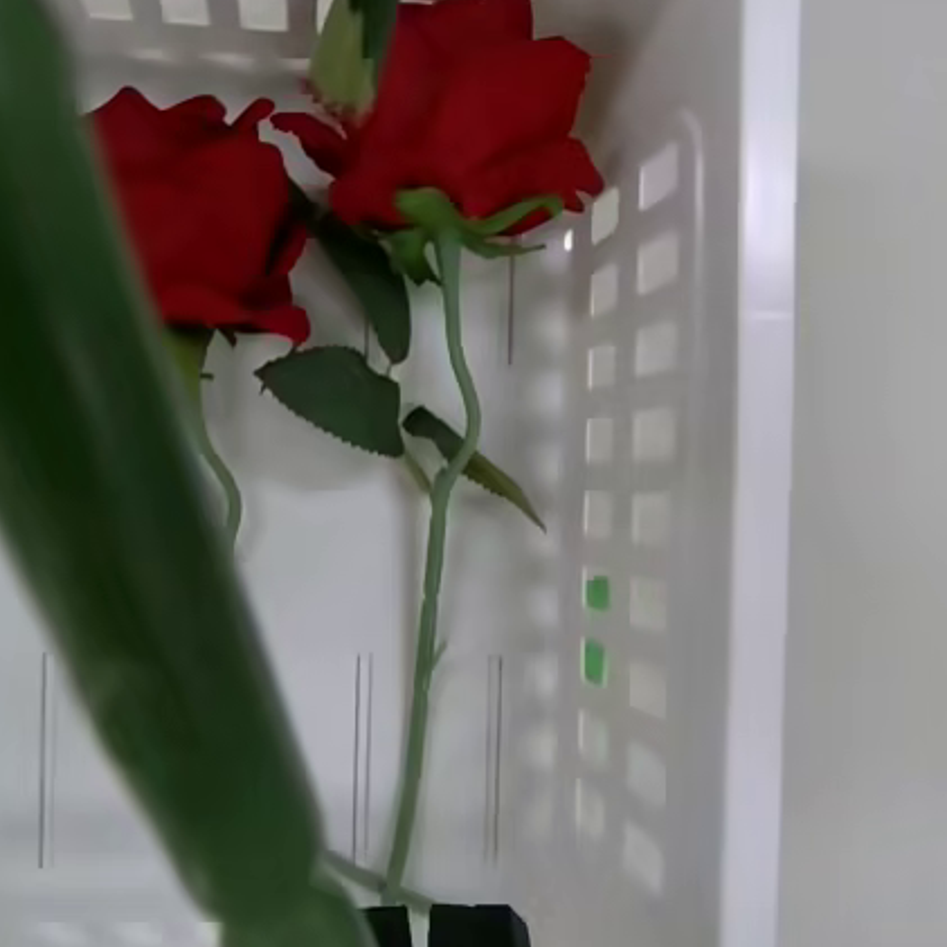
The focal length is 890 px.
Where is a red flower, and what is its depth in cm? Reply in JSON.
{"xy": [471, 97], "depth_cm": 23.7}
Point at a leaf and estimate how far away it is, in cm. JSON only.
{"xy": [340, 392], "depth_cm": 27.4}
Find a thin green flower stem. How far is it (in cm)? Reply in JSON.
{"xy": [448, 253], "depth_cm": 27.0}
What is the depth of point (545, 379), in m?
0.317
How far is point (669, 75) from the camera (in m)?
0.253
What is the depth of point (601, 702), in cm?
28.8
